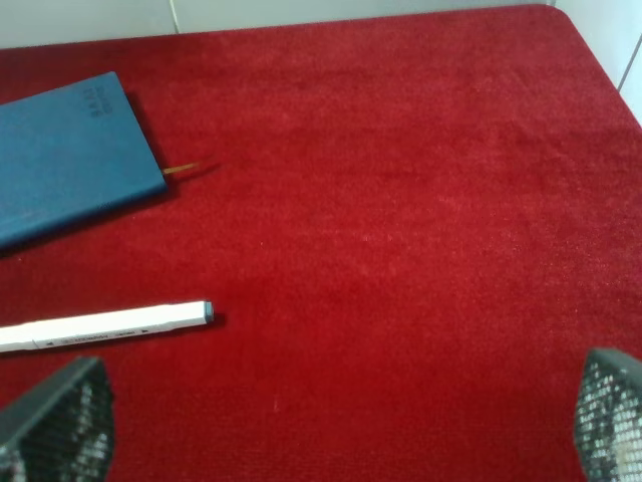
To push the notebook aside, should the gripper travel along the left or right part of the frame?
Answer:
left
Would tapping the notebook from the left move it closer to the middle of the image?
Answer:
yes
